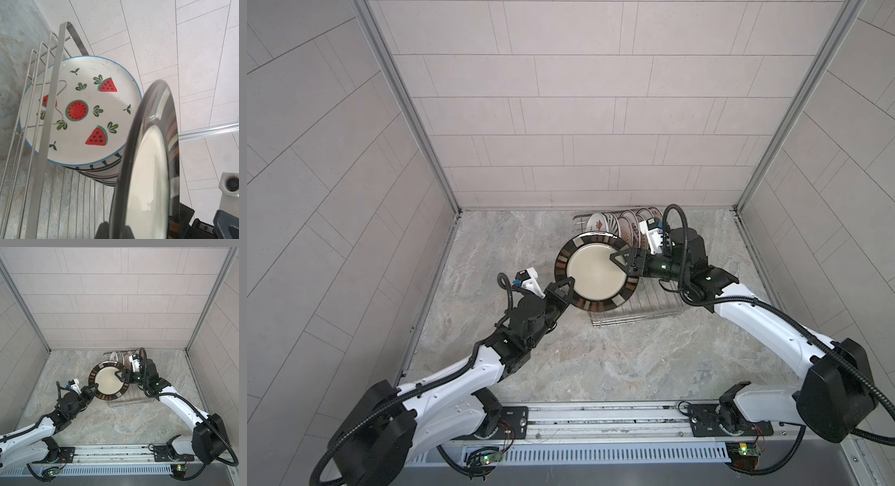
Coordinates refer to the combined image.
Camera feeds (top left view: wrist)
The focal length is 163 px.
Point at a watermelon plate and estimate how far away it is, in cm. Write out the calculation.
Location: (82, 108)
Edges: (66, 115), (87, 105)
Apparent span = √((87 − 66)² + (115 − 105)²) = 23 px
Physical span ≈ 4.0 cm
Depth = focal length × physical span / apparent span = 163 × 4.0 / 23 = 28.3 cm
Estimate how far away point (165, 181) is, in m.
0.220
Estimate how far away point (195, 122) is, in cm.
79.8
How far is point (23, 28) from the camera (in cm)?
34.0
